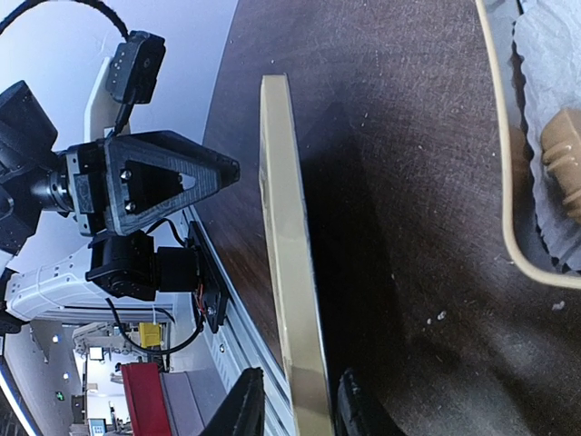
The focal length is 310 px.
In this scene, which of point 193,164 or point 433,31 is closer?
point 433,31

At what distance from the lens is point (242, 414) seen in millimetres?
65

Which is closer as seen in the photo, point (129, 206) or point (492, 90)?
point (492, 90)

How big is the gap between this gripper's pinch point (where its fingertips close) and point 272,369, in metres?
0.160

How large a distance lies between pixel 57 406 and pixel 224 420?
4102 mm

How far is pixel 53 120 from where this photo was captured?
41.7 cm

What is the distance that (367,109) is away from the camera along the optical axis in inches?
6.36

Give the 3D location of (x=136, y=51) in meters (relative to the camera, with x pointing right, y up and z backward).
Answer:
(-0.106, 0.110, -0.167)

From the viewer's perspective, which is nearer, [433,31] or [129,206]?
[433,31]

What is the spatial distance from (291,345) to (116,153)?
0.154 metres

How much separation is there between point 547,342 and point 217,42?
1.863ft

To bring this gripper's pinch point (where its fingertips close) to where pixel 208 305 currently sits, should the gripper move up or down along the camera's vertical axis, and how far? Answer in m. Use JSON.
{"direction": "down", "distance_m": 0.058}

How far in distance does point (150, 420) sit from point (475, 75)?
56.6cm

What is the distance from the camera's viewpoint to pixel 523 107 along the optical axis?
6.4 cm

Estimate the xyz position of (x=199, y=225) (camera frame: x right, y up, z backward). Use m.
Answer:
(-0.149, -0.015, -0.466)

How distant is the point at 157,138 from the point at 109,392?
3757 millimetres

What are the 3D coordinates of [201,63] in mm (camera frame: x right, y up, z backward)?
(-162, 266, -475)

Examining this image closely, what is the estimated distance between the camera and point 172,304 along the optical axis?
621 millimetres

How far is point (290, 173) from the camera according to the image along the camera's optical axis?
122mm

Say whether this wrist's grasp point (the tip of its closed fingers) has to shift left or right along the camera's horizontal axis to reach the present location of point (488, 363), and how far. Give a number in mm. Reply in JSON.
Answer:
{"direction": "right", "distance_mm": 72}

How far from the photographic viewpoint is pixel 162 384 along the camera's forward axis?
0.468 m

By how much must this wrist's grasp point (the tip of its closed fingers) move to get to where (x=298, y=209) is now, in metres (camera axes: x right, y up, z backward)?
(0.000, 0.057, -0.023)

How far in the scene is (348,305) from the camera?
0.165 meters

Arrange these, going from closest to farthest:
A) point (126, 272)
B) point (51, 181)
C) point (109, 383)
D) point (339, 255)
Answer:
point (339, 255) → point (51, 181) → point (126, 272) → point (109, 383)

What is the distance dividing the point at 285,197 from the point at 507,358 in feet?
0.345

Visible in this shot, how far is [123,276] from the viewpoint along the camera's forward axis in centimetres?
31.6

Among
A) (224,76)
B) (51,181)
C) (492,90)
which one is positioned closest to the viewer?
(492,90)
